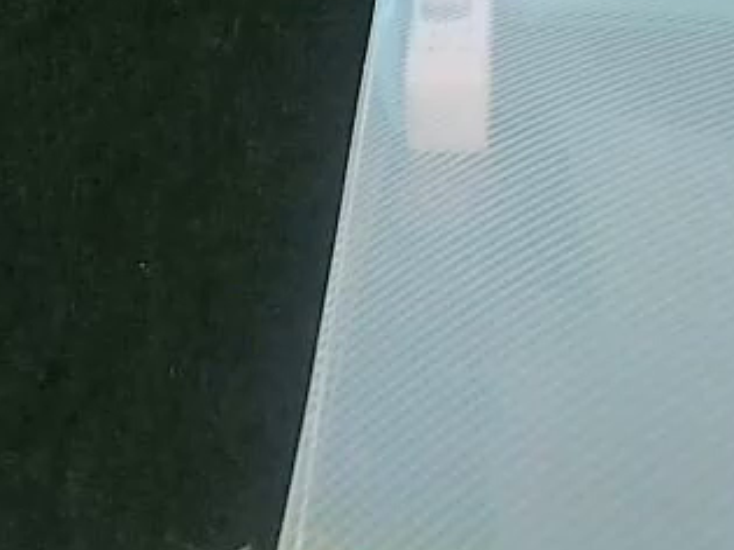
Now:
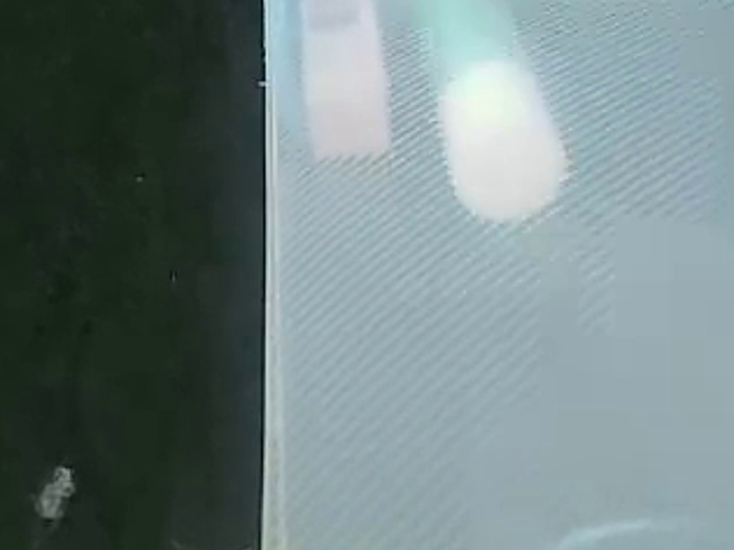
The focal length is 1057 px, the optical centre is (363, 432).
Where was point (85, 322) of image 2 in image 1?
[73, 411]
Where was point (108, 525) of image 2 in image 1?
out of view
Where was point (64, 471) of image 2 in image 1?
out of view
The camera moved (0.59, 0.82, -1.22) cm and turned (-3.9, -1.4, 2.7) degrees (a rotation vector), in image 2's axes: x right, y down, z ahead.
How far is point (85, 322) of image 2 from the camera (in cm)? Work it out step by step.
Match in image 1: (73, 411)
Lens distortion: small
Without the rotation = (73, 411) rotated by (3.9, 1.4, -2.7) degrees = (97, 352)
Disparity in y = 352 - 322 = 30 px
Pixels from centre = 352 - 432 = -80 px
Depth = (focal length · move down - pixels from centre · move ahead) / disparity = (1057 · 0.82 - (-80) · (-1.22)) / 30 = (866.74 - 97.6) / 30 = 769.14 / 30 = 25.6 cm
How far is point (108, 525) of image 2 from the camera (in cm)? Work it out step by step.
Match in image 1: out of view, so can't triangulate
Depth ≈ 25.0 cm
